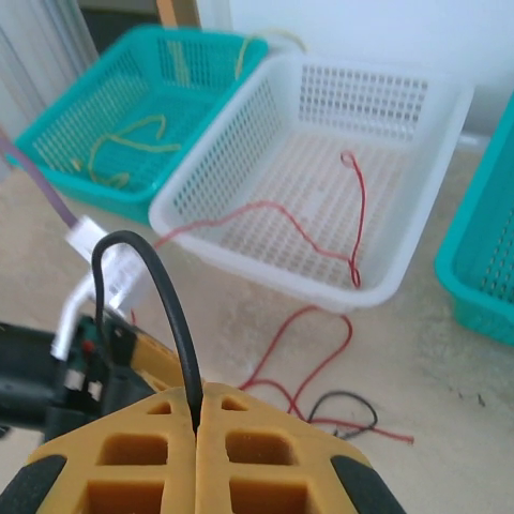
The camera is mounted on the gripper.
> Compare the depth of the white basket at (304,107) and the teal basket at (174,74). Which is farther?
Farther: the teal basket
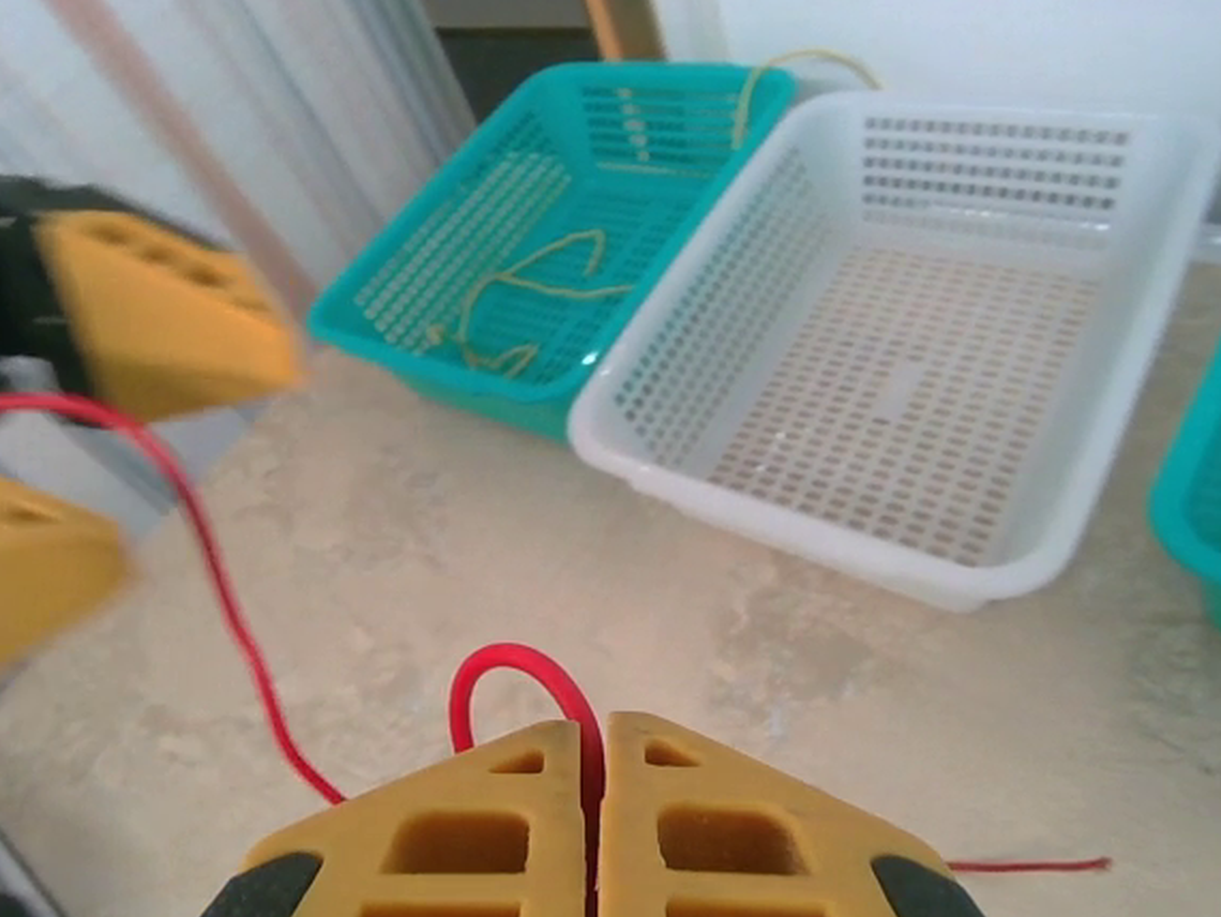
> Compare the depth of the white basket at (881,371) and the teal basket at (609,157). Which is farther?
Farther: the teal basket
